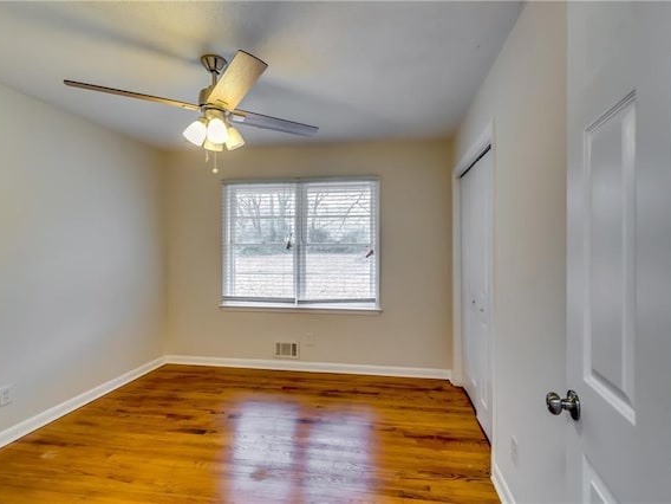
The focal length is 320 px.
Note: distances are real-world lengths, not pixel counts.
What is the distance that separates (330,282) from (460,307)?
1.31 metres

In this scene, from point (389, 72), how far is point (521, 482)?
2266mm

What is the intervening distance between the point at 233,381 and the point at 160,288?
1.35m

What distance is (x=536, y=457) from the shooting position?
1.28 m

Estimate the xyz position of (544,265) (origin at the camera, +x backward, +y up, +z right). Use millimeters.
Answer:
(-1221, -52, 808)

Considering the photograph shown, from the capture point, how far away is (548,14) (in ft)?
3.85

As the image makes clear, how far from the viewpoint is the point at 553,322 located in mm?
1153

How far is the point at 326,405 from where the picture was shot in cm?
269

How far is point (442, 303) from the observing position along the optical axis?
10.5 ft

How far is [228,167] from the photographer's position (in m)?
3.60

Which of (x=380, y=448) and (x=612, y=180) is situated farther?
(x=380, y=448)

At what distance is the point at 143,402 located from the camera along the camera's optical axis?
2.80 m

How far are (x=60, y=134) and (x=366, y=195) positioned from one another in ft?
8.51

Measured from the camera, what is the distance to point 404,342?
327 centimetres

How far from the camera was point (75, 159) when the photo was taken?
2720 mm

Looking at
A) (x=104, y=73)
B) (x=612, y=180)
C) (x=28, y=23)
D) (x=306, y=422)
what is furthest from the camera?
(x=306, y=422)

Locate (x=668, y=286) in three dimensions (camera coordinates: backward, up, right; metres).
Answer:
(-0.46, -0.05, 0.49)

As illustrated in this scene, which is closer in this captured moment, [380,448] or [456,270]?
[380,448]

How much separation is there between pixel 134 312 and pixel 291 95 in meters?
2.63

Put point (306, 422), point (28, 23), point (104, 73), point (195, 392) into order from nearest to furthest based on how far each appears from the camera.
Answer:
point (28, 23) → point (104, 73) → point (306, 422) → point (195, 392)

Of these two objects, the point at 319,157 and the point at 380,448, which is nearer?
the point at 380,448

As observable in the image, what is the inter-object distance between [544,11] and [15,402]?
12.3ft

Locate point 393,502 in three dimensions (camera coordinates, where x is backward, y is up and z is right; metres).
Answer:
(-1.66, -1.29, 0.30)
